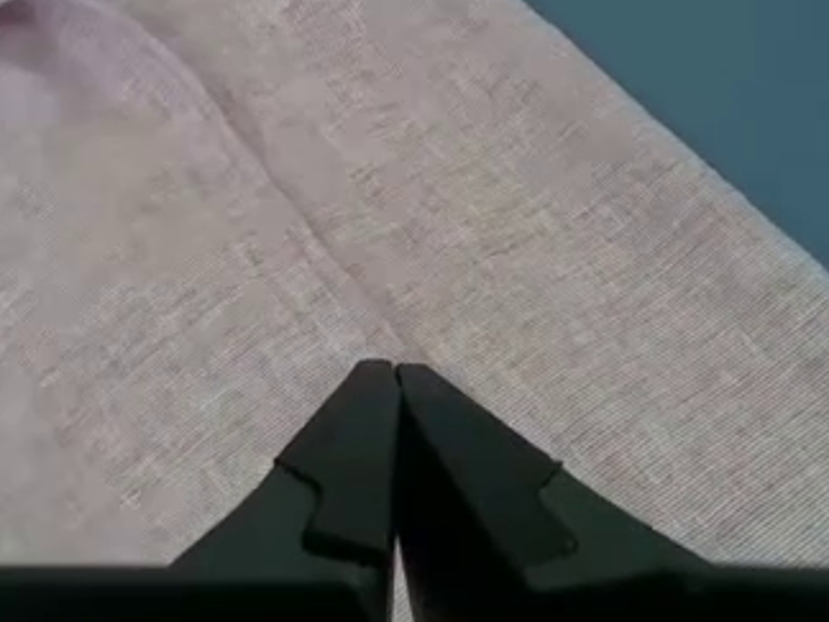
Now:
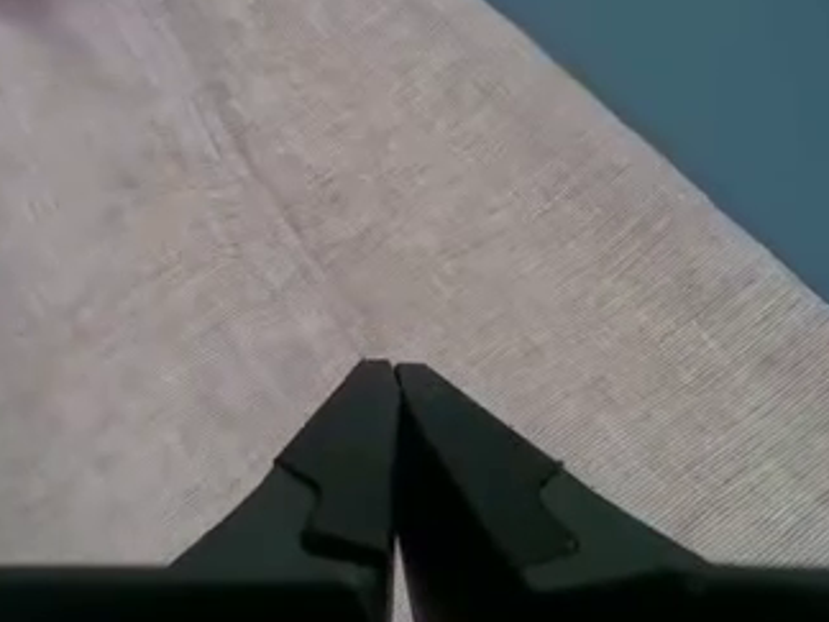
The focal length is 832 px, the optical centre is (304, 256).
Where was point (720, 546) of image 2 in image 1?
[763, 551]
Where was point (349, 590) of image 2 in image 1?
on the gripper
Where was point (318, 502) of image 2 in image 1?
on the gripper
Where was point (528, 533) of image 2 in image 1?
on the gripper
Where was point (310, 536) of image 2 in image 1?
on the gripper
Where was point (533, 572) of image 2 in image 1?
on the gripper
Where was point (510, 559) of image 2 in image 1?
on the gripper
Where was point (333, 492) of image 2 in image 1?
on the gripper
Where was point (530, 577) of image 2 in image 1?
on the gripper
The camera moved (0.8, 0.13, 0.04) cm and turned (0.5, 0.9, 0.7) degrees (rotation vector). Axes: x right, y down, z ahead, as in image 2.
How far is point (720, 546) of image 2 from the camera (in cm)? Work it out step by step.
Same point in image 1: (763, 551)
Lens distortion: small
With the camera's turn undone = (763, 551) rotated by (-0.5, -0.9, -0.7) degrees = (751, 551)
Disparity in x = 751 - 720 = 31 px
Pixels from centre = 751 - 304 = 447 px
Depth = (focal length * move right - pixels from centre * move ahead) / disparity = (832 * 0.8 - 447 * 0.04) / 31 = (665.6 - 17.88) / 31 = 647.72 / 31 = 20.9 cm
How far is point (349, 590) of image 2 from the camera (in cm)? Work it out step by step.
Same point in image 1: it moves with the camera, so can't triangulate
Depth ~ 3.5 cm
